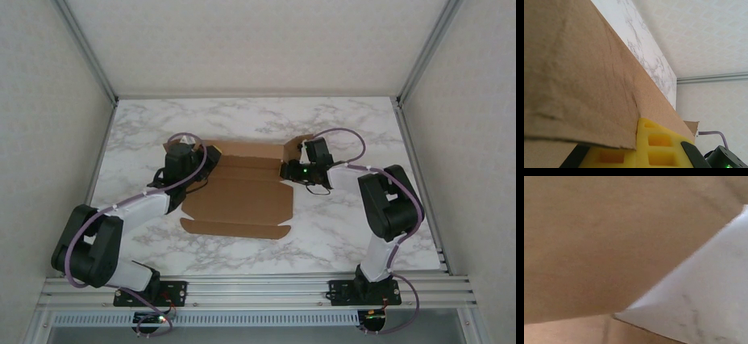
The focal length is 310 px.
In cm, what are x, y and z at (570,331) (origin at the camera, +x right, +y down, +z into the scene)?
(-2.7, 3.0, 12.5)

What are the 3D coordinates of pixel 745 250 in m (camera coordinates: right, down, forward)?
(0.033, -0.003, 0.097)

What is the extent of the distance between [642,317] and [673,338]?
13mm

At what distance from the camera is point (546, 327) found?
13.1 centimetres

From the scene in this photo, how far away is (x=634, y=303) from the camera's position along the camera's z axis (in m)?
0.11

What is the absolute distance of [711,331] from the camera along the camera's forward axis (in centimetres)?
9.9

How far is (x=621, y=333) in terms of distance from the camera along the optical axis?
0.369 feet

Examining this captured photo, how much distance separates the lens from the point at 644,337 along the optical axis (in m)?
0.11

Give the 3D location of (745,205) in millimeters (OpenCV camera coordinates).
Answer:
(32, -16, 96)

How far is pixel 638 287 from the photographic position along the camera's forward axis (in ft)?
0.34

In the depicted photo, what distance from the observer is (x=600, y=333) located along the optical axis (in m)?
0.12

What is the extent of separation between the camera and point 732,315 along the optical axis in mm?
97

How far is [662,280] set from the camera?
0.356 feet

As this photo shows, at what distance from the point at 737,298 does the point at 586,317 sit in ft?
0.19
